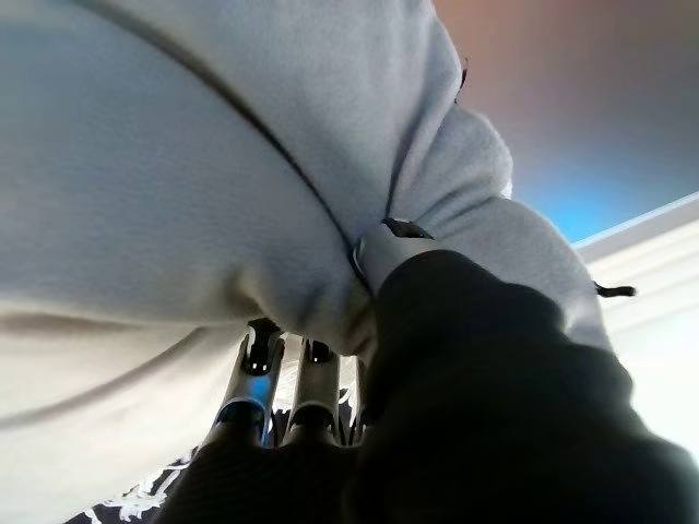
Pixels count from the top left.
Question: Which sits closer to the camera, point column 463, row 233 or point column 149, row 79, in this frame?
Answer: Point column 149, row 79.

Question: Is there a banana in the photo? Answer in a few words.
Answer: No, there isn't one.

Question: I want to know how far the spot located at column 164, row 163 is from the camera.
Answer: 0.080 m.

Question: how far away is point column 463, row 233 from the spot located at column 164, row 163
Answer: 0.092 m.

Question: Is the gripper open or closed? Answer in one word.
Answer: Closed

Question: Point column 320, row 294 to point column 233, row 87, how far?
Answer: 0.059 m.

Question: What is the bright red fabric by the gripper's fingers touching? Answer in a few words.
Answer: The fabric is grey, not red; it's touching the fingers.

